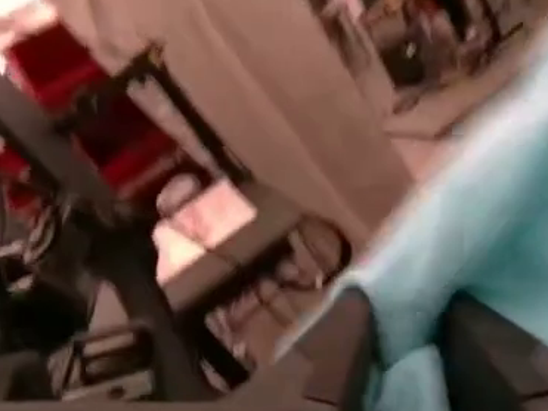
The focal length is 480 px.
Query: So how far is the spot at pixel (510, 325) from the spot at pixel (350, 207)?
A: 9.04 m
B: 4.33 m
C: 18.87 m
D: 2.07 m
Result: D
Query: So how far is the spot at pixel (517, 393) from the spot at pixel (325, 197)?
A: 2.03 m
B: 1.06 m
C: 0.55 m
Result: A
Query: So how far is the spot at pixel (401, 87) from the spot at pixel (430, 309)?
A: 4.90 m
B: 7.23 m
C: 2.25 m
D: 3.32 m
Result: A
